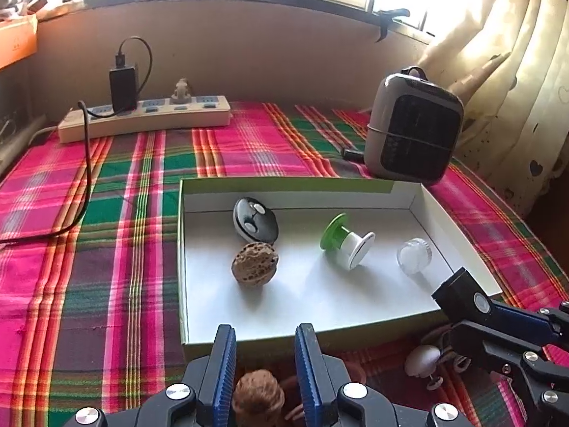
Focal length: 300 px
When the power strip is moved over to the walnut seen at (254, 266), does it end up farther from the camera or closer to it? Closer.
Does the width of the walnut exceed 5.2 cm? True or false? False.
